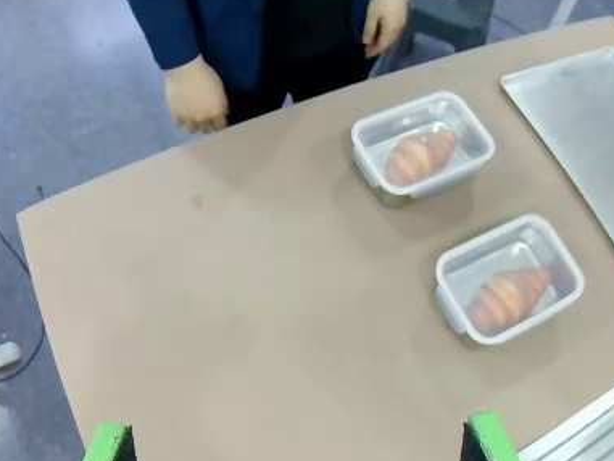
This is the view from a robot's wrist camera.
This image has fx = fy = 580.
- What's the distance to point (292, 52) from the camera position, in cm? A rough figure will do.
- About 88 centimeters
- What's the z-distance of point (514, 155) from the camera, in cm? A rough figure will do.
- About 88 centimeters
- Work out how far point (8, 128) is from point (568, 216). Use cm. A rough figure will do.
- About 191 centimeters
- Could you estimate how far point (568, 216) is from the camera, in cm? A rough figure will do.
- About 83 centimeters
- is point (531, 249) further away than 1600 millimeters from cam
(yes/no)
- No
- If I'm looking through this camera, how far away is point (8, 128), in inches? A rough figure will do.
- About 77 inches
